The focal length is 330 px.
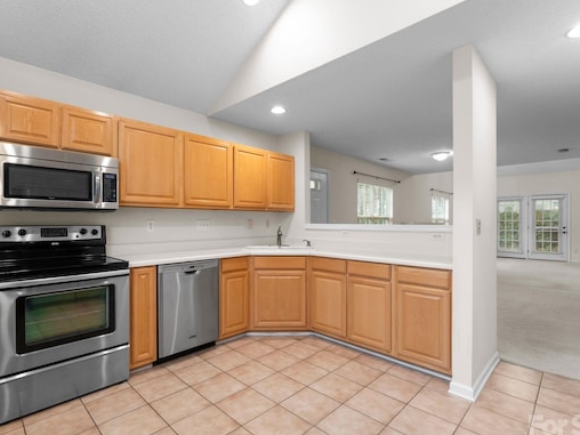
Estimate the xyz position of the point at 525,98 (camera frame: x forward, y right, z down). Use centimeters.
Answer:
(335, 234, -118)

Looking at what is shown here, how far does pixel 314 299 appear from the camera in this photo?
3401mm

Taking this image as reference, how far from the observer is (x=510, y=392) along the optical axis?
2.36 metres

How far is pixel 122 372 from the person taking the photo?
94.6 inches

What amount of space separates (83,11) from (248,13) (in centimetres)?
123

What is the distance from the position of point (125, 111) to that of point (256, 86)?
127cm

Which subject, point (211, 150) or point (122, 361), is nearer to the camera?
point (122, 361)

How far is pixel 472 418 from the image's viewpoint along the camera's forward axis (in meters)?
2.04

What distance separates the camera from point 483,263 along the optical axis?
2552 mm

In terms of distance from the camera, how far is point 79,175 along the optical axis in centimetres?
245

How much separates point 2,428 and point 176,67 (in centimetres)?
294

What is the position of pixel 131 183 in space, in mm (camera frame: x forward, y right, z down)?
(2790, -1375, -294)

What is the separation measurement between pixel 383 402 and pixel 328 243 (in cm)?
192

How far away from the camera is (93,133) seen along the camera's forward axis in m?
2.57

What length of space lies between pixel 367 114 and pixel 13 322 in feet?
12.1

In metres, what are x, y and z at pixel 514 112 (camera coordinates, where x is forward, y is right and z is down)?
(3.77, 2.51, -1.18)

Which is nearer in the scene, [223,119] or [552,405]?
[552,405]

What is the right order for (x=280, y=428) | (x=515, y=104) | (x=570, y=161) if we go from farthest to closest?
(x=570, y=161), (x=515, y=104), (x=280, y=428)

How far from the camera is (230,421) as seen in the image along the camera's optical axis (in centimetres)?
195

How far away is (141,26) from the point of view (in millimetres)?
2588

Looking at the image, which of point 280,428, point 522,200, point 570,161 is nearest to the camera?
point 280,428

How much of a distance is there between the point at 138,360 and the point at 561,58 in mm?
3987

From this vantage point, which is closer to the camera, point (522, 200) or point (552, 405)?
point (552, 405)
